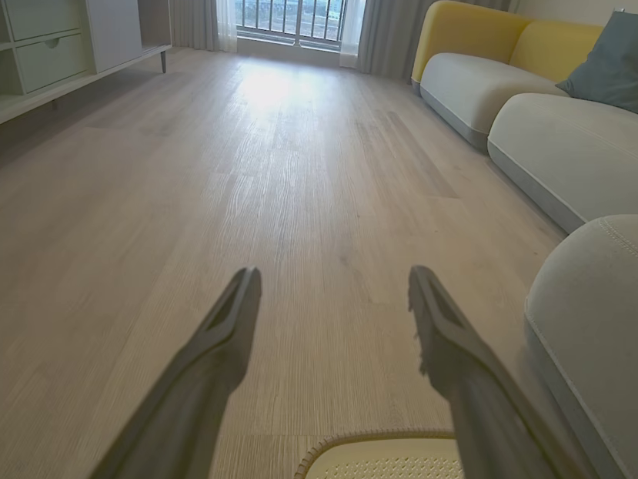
farther from camera (the spot at pixel <229, 76> vs the spot at pixel <206, 221>) = The spot at pixel <229, 76>
line length the spot at pixel <160, 17> to the spot at pixel <206, 221> = 5.2 ft
z offset the spot at pixel <183, 83> from the spot at pixel <88, 230> = 3.9 ft
the spot at pixel <242, 402> vs the spot at pixel <160, 17> nearer camera = The spot at pixel <242, 402>
the spot at pixel <352, 75> depth from viewpoint = 9.9 ft
distance between the spot at pixel <88, 230> and the spot at pixel <352, 75> = 8.5 ft
